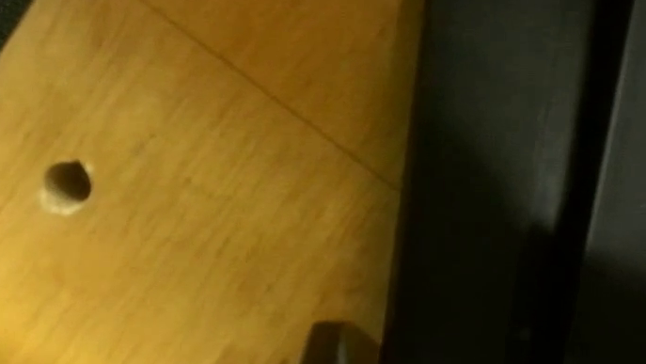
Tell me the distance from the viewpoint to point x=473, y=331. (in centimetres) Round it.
It's 14 cm away.
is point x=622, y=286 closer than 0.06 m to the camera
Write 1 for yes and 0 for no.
0
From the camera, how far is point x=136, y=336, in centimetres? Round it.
I'd say 16 cm.
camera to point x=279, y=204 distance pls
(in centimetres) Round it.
15 cm from the camera.
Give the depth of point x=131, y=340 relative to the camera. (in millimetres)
Depth: 157 mm.
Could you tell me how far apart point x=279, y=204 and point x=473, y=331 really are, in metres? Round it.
Looks like 0.05 m.
